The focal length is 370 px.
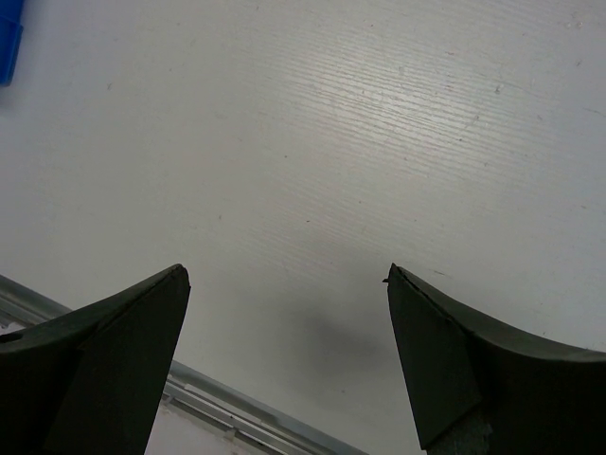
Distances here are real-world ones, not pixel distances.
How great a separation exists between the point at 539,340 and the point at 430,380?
0.107 feet

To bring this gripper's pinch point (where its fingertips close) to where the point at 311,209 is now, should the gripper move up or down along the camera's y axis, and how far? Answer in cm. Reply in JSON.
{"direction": "up", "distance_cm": 3.4}

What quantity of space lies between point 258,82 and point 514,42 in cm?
17.5

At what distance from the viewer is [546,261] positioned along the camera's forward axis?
246 mm

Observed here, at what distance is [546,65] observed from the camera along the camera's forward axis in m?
0.234

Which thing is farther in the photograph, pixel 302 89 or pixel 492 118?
pixel 302 89

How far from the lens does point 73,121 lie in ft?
1.046

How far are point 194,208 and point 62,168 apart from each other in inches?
5.26

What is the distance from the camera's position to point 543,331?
0.251 metres

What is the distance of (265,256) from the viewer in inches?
11.48

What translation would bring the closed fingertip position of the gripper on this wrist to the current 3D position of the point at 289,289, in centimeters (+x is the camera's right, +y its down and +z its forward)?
(-0.5, 2.7, 14.1)

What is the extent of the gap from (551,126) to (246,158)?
0.210 meters

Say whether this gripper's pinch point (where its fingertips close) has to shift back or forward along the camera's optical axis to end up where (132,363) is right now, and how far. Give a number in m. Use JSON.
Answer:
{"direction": "back", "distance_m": 0.049}

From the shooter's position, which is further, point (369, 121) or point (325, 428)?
point (325, 428)

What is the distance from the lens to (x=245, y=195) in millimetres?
290

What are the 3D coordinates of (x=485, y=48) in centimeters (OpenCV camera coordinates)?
(11.9, -12.1, 24.1)

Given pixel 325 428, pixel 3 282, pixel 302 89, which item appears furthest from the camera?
pixel 3 282

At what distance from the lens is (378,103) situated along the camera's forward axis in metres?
0.260

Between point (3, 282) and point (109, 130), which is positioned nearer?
point (109, 130)

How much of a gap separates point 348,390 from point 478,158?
0.195 m

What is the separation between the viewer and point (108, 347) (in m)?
0.089

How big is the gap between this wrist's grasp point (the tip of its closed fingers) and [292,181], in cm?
14.2

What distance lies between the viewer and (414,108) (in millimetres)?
255

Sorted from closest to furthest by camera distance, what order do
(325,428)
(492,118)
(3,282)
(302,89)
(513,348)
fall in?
(513,348) → (492,118) → (302,89) → (325,428) → (3,282)

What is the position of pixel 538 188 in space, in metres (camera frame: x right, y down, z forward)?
(0.155, -0.030, 0.242)

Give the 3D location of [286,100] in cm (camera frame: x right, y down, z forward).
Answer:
(-1.3, -9.9, 27.4)

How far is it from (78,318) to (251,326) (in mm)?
218
